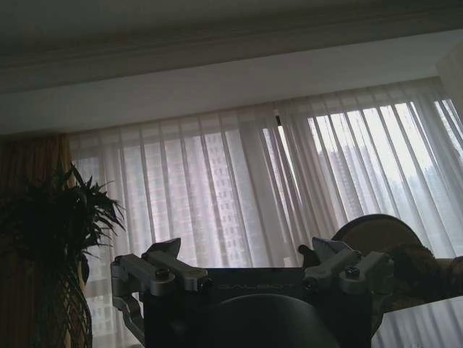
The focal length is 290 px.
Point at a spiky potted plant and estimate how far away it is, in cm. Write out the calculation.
Pixel: (63, 214)
Edge pixels: (48, 179), (91, 333)
Apparent span = √((91 - 48)² + (333 - 179)²) = 160 px
Real span ≈ 94.7 cm
Depth = focal length · real span / apparent span = 290 · 94.7 / 160 = 171.6 cm
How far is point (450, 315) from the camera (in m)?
0.565
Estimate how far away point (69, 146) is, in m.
2.517
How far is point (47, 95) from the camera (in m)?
1.894
